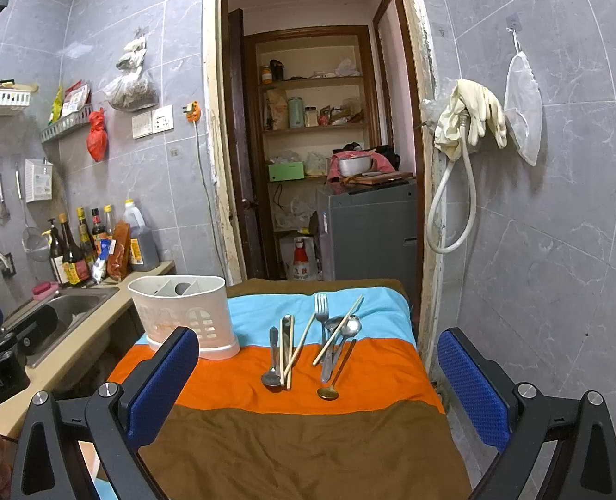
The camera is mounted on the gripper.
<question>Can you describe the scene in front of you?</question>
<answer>I'm in a small kitchen with grey tiled walls, facing a table or surface covered by a blue, orange and brown striped cloth. Spoons, a fork and chopsticks lie on the cloth beside a white plastic holder, with a sink and bottles to the left. Through the doorway I can see shelves of household items and a grey appliance with things piled on top.</answer>
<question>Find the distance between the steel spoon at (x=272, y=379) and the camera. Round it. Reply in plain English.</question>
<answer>The steel spoon at (x=272, y=379) has a depth from the camera of 0.38 m.</answer>
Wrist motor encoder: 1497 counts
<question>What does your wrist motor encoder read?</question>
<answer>1497 counts</answer>
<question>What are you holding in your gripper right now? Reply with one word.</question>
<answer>Nothing</answer>
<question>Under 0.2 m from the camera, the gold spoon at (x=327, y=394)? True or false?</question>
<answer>false</answer>
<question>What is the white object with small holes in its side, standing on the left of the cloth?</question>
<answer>It is a white plastic utensil holder.</answer>
